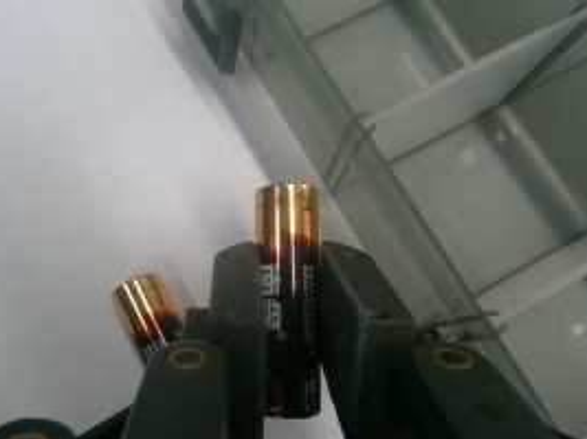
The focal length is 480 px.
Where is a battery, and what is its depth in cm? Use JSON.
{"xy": [286, 288], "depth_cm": 9.7}
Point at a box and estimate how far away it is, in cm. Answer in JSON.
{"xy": [504, 207], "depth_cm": 14.3}
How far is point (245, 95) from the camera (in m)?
0.151
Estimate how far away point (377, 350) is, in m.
0.074
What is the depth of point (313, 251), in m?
0.099
